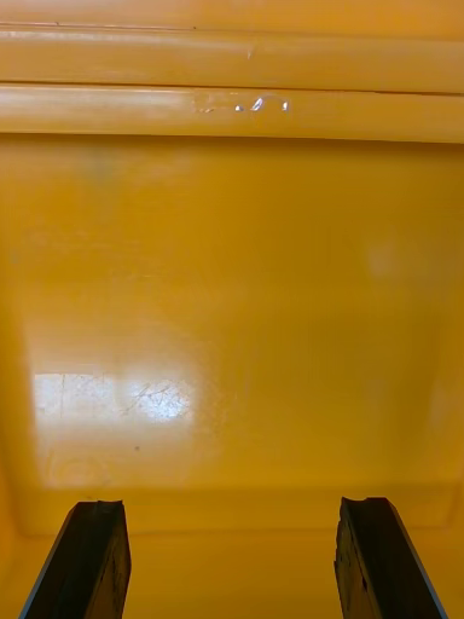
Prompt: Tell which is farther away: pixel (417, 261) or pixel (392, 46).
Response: Pixel (417, 261)

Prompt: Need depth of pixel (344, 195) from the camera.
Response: About 23.0 cm

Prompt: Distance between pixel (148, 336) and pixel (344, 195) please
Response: About 12.7 cm

